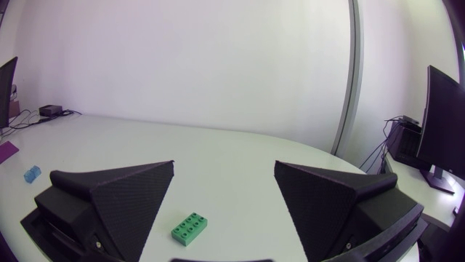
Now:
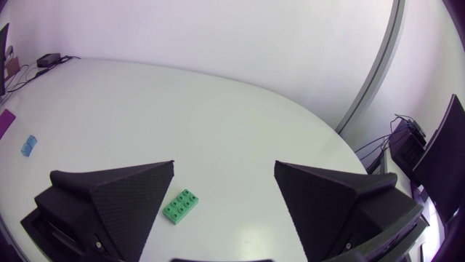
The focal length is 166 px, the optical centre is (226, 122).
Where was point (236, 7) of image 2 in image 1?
[220, 62]
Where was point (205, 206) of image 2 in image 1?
[215, 227]
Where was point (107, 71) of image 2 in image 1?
[109, 126]
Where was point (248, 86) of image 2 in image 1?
[241, 133]
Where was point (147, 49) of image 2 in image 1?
[144, 107]
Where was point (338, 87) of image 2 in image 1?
[324, 115]
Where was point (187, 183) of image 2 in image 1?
[194, 209]
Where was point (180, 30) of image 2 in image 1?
[174, 88]
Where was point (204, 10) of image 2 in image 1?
[193, 68]
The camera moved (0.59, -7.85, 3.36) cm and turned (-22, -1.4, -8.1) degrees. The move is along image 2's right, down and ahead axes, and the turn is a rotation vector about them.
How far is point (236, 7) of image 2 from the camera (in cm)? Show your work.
Same point in image 1: (220, 62)
Lens distortion: too large to triangulate
Depth ≈ 53.8 cm
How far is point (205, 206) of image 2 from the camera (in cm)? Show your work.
Same point in image 1: (215, 227)
Lens distortion: too large to triangulate
Depth ≈ 27.9 cm
